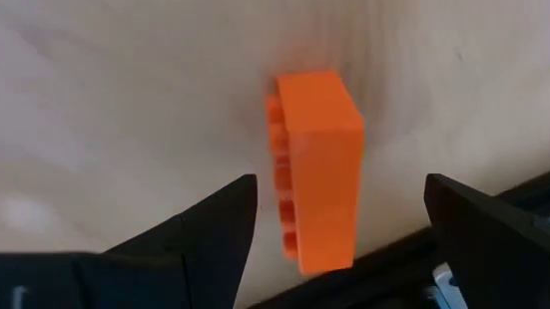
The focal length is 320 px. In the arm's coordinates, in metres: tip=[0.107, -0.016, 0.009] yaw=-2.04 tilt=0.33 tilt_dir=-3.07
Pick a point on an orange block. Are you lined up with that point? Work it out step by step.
Orange block: at (316, 165)
Where the gripper would land: (340, 186)
Offset right in the picture: about -0.011 m
Offset up in the picture: about 0.022 m
Picture right, in the arm's axes = (cos(yaw), sin(yaw)) = (cos(-2.04), sin(-2.04)) = (-0.452, -0.892)
Picture up, in the arm's axes = (-sin(yaw), cos(yaw)) = (0.892, -0.452)
Move = offset right * picture right + offset up * picture up = -0.011 * (-0.452, -0.892) + 0.022 * (0.892, -0.452) = (0.025, 0.000) m
Target = tip + move = (0.107, -0.016) + (0.025, 0.000) = (0.132, -0.016) m
Length of the move = sqrt(0.025^2 + 0.000^2) = 0.025 m
Lined up (within 0.02 m)? 0.025 >= 0.02, so no
